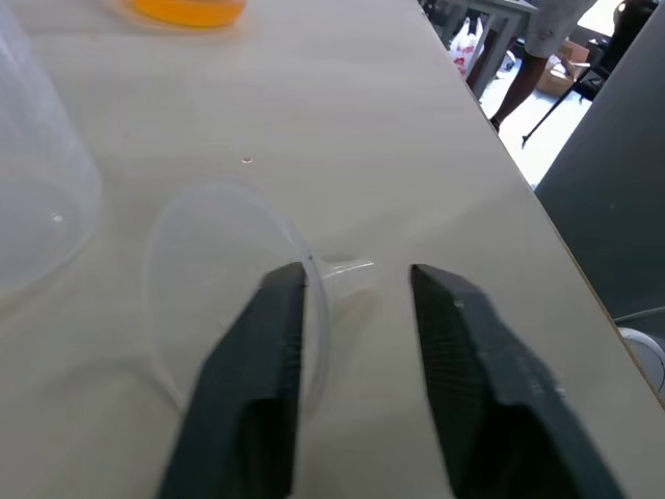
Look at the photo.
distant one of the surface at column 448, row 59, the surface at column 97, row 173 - The surface at column 448, row 59.
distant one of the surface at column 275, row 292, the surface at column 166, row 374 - The surface at column 166, row 374.
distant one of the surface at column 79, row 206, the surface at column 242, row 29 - The surface at column 242, row 29.
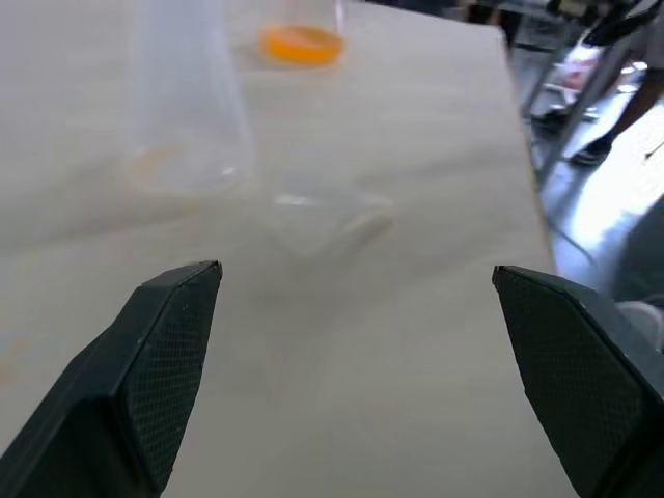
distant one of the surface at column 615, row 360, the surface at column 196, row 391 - The surface at column 196, row 391.
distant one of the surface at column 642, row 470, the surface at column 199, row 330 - The surface at column 199, row 330.
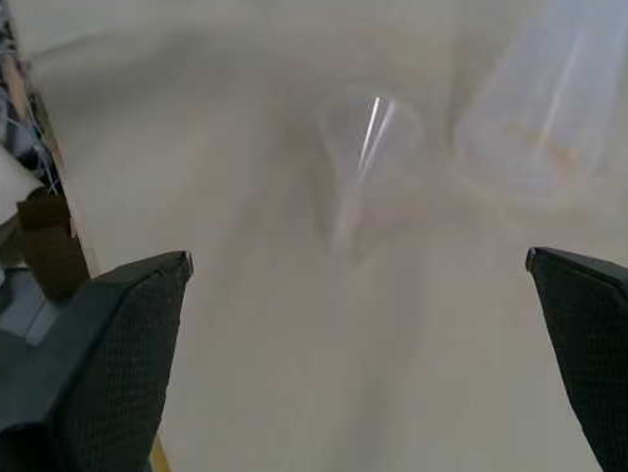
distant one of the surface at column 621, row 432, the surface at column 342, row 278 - The surface at column 342, row 278.
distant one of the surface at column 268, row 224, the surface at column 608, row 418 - The surface at column 268, row 224.
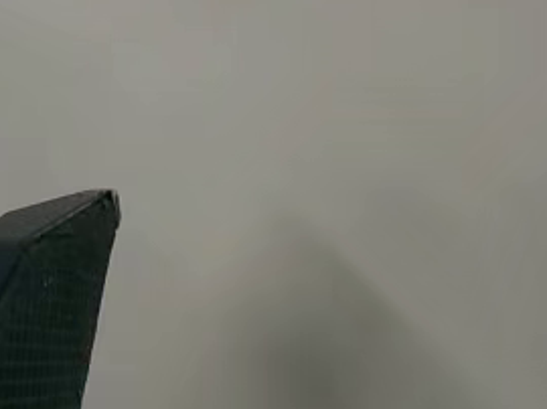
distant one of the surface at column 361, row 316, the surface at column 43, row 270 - The surface at column 361, row 316.
